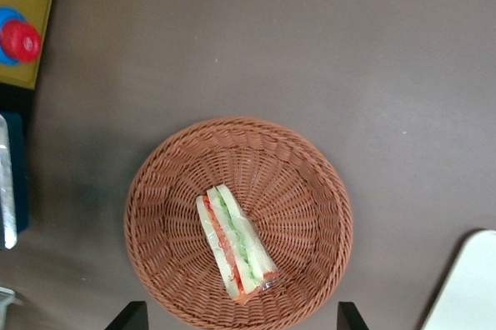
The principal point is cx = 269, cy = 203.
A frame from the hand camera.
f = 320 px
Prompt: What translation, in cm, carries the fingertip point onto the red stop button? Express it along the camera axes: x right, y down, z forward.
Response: (-25.8, -22.9, 18.8)

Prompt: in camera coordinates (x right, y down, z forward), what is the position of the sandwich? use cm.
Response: (-4.0, 4.9, 37.2)

